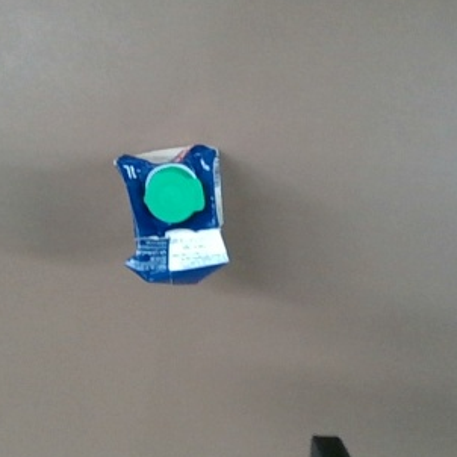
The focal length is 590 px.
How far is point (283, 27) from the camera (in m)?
0.51
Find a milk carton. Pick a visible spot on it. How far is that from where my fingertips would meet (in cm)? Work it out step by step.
Where the fingertips would meet: at (143, 450), depth ≈ 16.4 cm
Milk carton: at (174, 214), depth ≈ 33.3 cm
Forward = object depth − fingertip depth = 33.3 − 16.4 = 16.9 cm
Right of the fingertips ≈ 0.6 cm
Down from the fingertips ≈ -7.3 cm
Total distance = √(forward² + right² + down²) = √(16.9² + 0.6² + (-7.3)²) = 18.4 cm
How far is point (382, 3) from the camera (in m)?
0.50
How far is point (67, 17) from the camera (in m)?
0.51
